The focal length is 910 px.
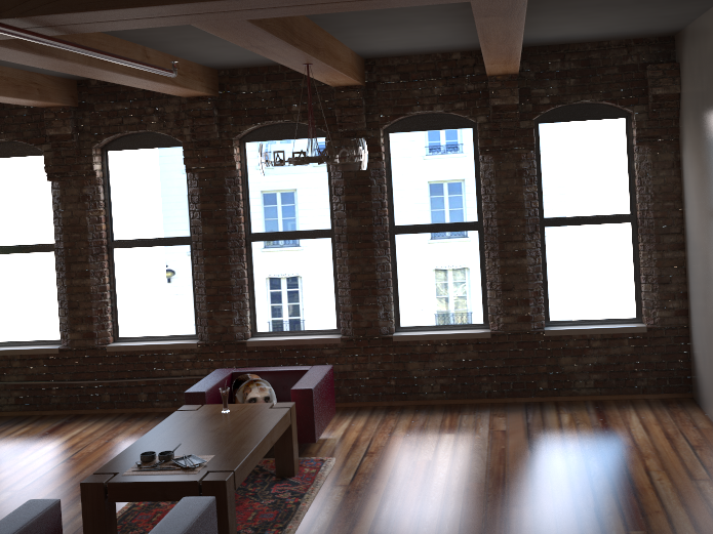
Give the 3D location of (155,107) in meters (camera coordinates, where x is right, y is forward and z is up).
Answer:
(-2.00, 9.05, 1.60)

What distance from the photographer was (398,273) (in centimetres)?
905

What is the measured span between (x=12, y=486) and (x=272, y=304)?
2.95 m

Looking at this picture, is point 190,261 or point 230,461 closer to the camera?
point 230,461

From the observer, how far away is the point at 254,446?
6.09 meters

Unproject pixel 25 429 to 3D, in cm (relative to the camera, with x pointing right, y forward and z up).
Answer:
(-319, 910, -156)

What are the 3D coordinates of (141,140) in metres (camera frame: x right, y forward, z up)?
(-2.20, 9.32, 1.29)

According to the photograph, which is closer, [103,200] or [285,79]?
[285,79]

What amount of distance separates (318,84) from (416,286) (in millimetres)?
2206

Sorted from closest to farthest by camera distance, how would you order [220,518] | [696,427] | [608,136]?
[220,518]
[696,427]
[608,136]

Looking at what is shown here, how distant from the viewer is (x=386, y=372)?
355 inches

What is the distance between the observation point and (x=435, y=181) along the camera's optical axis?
8.91 metres

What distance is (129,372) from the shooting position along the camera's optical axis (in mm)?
9442

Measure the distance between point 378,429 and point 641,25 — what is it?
418cm

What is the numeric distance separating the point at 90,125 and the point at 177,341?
7.72 feet

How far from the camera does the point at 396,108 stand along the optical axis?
341 inches

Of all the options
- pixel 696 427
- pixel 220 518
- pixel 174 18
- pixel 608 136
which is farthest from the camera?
pixel 608 136

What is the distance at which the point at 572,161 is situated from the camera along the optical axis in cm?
867

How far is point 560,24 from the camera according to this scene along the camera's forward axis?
708 centimetres

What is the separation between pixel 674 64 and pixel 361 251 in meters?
3.42

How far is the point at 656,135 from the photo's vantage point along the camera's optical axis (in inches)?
327

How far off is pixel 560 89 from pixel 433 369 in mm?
2956

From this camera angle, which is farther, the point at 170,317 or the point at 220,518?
the point at 170,317
